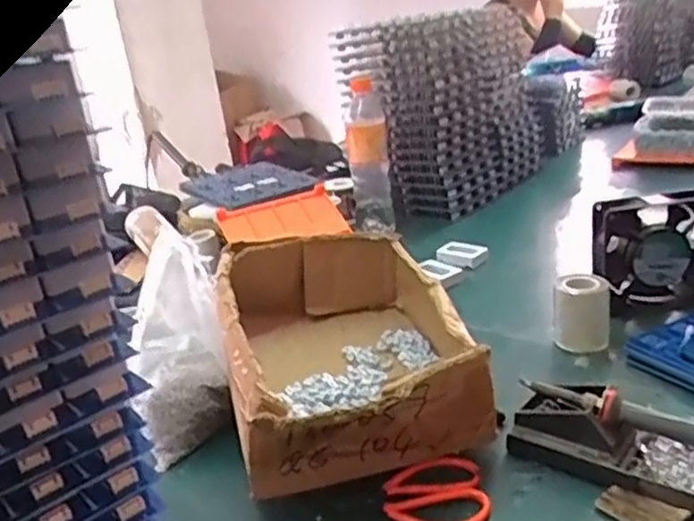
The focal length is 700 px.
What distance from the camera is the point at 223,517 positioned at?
54.8 cm

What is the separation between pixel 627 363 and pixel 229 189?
0.645 meters

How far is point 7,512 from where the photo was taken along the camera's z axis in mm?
376

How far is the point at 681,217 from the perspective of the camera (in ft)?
2.468

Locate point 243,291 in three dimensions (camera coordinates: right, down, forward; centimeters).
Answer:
(-10.5, 3.2, 71.6)

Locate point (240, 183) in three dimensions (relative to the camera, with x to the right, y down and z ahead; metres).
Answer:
(-0.169, -0.122, 1.105)

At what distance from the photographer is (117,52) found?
2.462m

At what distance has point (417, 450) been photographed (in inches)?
21.23

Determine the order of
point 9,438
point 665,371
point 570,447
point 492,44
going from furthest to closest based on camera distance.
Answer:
1. point 492,44
2. point 665,371
3. point 570,447
4. point 9,438

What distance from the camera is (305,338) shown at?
737 millimetres

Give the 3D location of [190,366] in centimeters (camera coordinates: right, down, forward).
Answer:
(-14.4, 9.8, 64.8)

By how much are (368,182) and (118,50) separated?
171.8 centimetres

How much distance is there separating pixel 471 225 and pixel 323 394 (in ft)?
1.751

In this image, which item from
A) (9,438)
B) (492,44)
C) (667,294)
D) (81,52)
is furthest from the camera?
(81,52)

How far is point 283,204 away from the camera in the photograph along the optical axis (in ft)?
3.321

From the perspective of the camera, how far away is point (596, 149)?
1603 mm

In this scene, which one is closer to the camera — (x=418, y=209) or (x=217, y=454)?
(x=217, y=454)

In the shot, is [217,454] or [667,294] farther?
[667,294]

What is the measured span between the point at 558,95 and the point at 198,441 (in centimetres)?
108.5

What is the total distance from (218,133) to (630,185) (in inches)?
77.62

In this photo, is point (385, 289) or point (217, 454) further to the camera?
point (385, 289)

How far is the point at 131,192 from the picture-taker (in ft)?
4.361

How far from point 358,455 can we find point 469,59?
0.843m
